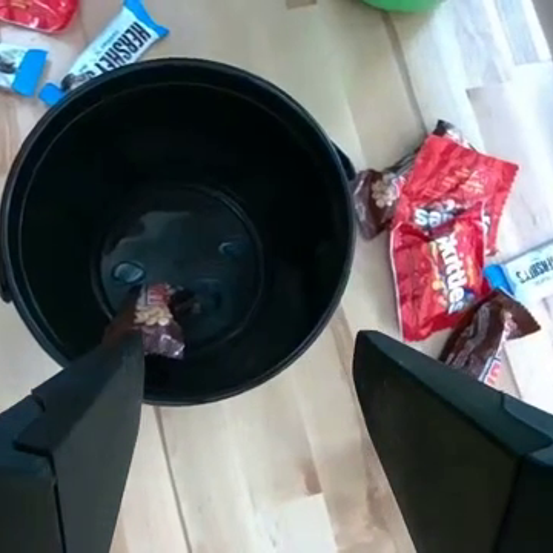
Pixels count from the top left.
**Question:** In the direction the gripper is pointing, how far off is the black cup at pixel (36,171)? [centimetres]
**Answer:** Something like 12.1cm.

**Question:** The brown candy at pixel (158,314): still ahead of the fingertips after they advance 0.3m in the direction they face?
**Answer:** no

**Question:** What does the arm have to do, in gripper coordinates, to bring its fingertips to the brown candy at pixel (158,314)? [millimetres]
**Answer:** Move the gripper 39mm left, 51mm down and 130mm forward.

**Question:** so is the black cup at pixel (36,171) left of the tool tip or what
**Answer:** yes

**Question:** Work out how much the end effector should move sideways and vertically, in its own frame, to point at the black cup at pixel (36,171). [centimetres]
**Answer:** The in-plane displacement from the gripper axis to the black cup at pixel (36,171) amounts to 8.8cm left and 2.1cm up.

